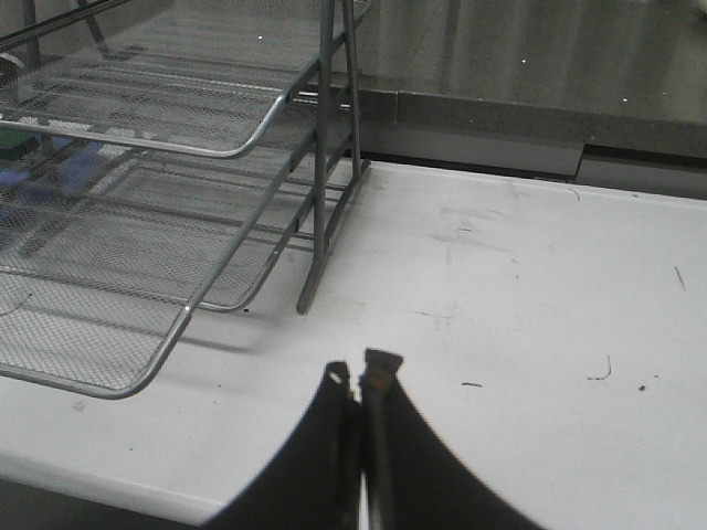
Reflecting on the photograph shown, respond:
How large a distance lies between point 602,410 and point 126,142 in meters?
0.394

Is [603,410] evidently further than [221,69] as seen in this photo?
No

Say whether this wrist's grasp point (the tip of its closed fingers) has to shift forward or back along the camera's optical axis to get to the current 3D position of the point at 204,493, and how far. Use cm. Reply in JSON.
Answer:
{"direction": "forward", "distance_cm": 22.8}

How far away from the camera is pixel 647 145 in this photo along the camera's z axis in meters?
0.611

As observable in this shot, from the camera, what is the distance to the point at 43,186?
1.772 feet

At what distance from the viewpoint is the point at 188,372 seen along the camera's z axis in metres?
0.420

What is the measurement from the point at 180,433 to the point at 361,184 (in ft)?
1.215

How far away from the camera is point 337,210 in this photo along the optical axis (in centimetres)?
57.3

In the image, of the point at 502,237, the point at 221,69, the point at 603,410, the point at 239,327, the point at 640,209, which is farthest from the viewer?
the point at 640,209

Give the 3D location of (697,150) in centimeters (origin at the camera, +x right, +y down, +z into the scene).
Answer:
(38.2, -11.2, 60.4)

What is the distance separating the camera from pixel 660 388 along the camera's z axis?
1.378 ft

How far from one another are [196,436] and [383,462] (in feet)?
1.095

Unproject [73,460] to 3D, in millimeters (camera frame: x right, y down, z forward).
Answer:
(-181, 136, 359)

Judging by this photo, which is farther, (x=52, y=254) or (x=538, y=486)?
(x=52, y=254)

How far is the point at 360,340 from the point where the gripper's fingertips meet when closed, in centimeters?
33.8

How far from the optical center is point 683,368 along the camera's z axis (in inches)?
17.18

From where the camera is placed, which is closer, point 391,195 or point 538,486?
point 538,486

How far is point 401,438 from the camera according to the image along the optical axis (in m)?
0.081

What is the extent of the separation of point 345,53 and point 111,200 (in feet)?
0.951

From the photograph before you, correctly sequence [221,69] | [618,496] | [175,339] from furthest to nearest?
[221,69], [618,496], [175,339]

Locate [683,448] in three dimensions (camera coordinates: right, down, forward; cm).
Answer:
(22.9, 13.5, 37.8)

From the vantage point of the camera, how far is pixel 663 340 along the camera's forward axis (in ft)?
1.512

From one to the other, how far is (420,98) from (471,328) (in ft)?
0.979

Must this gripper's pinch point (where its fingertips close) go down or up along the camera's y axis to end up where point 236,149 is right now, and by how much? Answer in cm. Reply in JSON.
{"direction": "up", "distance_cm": 10.2}

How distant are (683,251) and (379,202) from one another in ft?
1.047

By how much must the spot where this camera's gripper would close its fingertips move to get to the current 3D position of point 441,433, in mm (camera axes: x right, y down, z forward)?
(61, 95, 267)

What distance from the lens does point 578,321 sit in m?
0.477
